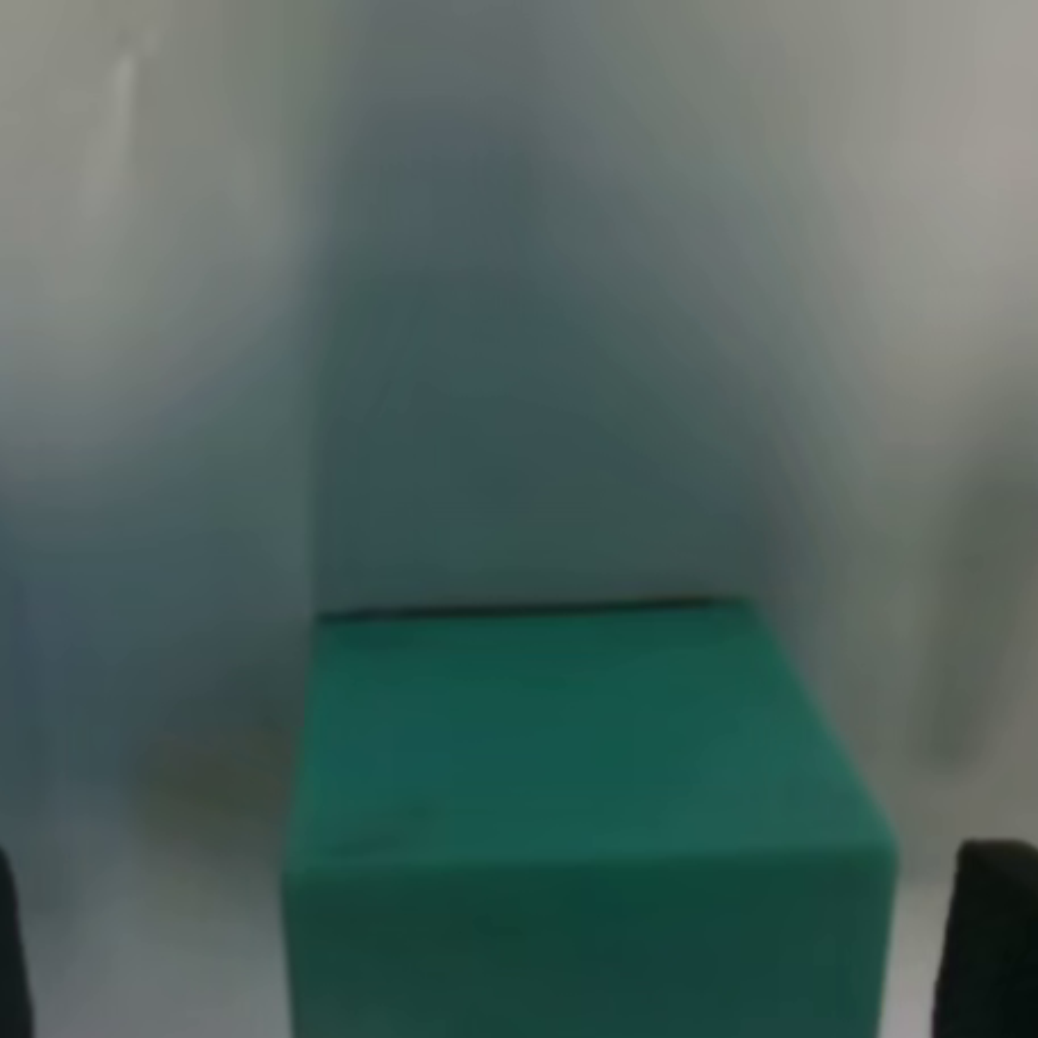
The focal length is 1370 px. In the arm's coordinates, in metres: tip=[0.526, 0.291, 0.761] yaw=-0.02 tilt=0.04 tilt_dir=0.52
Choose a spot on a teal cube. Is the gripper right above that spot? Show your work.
Teal cube: pixel (575, 841)
Spot straight below the gripper: (500, 889)
Offset right in the picture ≈ 0.004 m
Offset up in the picture ≈ 0.020 m
Picture right, in the arm's axes = (cos(yaw), sin(yaw)) = (cos(-0.02), sin(-0.02)) = (1.000, -0.020)
Picture up, in the arm's axes = (-sin(yaw), cos(yaw)) = (0.020, 1.000)
Move = offset right * picture right + offset up * picture up = 0.004 * (1.000, -0.020) + 0.020 * (0.020, 1.000) = (0.004, 0.020) m
New position = tip + move = (0.526, 0.291) + (0.004, 0.020) = (0.530, 0.311) m
Distance to move = sqrt(0.004^2 + 0.020^2) = 0.02040 m
Lined up (within 0.02 m)? 0.02040 >= 0.02, so no
